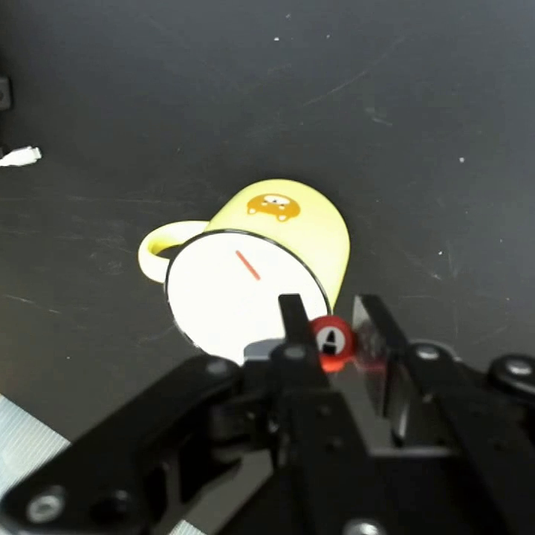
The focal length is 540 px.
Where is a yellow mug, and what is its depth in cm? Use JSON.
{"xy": [270, 250], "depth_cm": 27.2}
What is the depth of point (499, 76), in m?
0.27
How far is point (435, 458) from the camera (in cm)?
9.6
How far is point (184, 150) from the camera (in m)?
0.36
